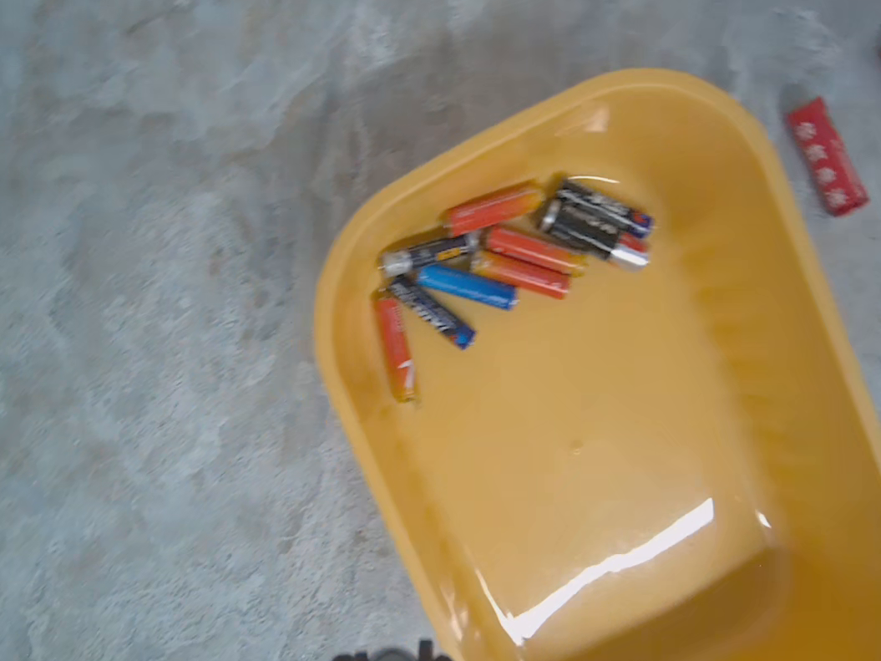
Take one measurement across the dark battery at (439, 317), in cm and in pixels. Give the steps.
Physical size ~ 4.2 cm
Edges: (393, 280), (470, 343)
Apparent size = sqrt((470 - 393)**2 + (343 - 280)**2) = 99 px
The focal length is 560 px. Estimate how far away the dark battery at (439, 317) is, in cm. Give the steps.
Depth = focal length * physical size / apparent size = 560 * 4.2 / 99 = 23.8 cm
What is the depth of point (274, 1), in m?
0.238
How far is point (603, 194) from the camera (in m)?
0.242
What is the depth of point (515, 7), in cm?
23.9
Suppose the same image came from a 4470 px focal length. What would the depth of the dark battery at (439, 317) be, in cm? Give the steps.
Depth = focal length * physical size / apparent size = 4470 * 4.2 / 99 = 189.6 cm
